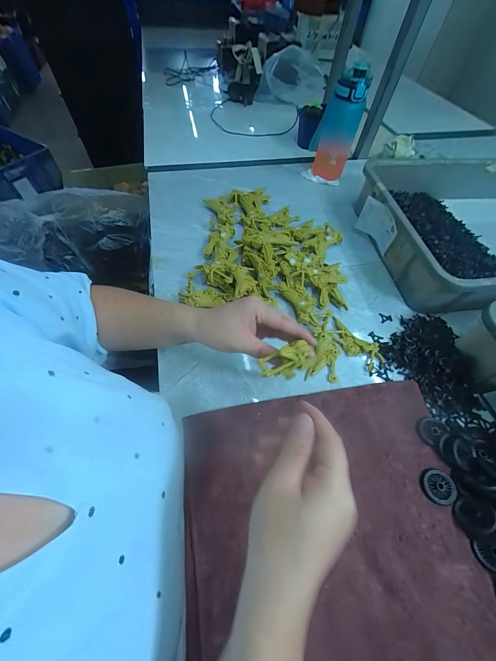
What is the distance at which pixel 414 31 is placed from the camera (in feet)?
1.760

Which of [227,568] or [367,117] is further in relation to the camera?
[367,117]

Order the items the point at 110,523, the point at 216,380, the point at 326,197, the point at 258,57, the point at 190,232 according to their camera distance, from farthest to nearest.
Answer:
the point at 258,57 > the point at 326,197 > the point at 190,232 > the point at 216,380 > the point at 110,523

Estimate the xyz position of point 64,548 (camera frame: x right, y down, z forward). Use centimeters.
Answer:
(-11.2, 13.4, 15.6)

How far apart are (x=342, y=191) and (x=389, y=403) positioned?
1.815 feet

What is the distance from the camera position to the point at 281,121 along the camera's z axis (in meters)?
1.014

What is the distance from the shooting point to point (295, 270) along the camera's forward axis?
46.0 centimetres

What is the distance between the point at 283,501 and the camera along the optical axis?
16.6 centimetres

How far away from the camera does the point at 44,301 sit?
0.844 feet

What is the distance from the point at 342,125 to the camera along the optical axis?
0.601m

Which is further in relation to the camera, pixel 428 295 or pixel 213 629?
pixel 428 295

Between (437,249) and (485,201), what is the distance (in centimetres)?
28.8

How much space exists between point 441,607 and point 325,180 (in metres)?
0.800

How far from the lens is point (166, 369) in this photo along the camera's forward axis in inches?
15.11

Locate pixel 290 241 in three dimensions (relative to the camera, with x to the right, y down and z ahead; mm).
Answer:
(83, -176, 500)

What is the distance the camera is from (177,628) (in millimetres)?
205

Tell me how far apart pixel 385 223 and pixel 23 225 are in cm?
81.6

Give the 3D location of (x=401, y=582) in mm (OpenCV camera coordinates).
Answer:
(160, 263, 264)

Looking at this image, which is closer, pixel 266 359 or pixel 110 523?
pixel 110 523

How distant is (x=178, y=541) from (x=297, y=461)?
0.144 meters

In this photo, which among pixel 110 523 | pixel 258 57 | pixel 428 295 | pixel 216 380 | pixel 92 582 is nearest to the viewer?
pixel 92 582

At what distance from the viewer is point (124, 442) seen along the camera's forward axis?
8.66 inches
